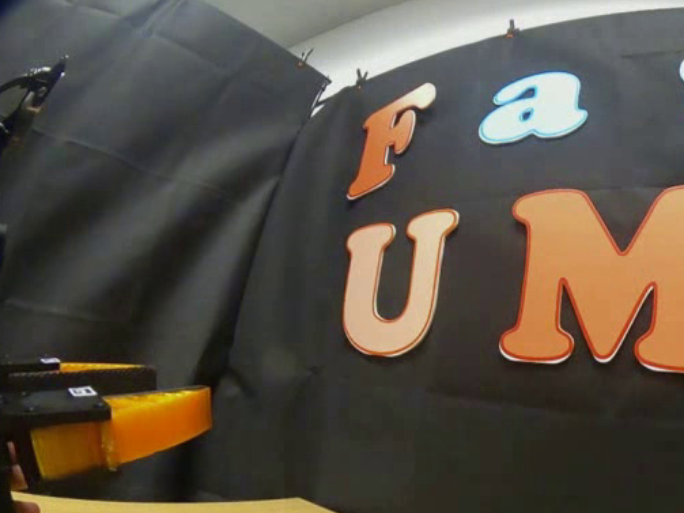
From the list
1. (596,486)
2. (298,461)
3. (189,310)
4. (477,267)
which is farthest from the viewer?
(189,310)

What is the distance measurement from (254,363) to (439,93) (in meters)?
0.895

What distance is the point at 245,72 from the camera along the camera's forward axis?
121.3 cm

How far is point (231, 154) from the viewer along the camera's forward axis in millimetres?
1191

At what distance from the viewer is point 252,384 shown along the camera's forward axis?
108.1 centimetres

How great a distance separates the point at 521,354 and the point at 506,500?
26.5 cm

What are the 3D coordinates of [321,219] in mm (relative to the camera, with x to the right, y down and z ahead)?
(-59, -112, 1182)

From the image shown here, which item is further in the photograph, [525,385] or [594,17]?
[594,17]

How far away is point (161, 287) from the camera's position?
103.7cm

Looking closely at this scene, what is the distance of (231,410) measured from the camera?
1.088m

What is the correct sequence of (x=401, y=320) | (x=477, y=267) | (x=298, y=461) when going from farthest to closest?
(x=298, y=461) → (x=401, y=320) → (x=477, y=267)

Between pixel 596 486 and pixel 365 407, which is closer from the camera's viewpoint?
pixel 596 486

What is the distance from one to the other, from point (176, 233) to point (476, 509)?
970mm

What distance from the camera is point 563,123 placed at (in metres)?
0.718

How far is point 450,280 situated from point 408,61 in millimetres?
909

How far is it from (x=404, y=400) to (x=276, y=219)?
2.299 feet

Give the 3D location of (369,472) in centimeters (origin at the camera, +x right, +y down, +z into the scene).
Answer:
(2.7, 46.7, 75.9)

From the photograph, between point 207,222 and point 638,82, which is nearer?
point 638,82

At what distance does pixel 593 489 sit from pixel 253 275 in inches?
39.31

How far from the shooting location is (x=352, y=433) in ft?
2.707

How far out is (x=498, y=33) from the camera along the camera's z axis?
104.0cm

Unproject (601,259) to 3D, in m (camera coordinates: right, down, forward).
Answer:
(0.364, -0.007, 0.545)

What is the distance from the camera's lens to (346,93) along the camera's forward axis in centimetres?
141.5
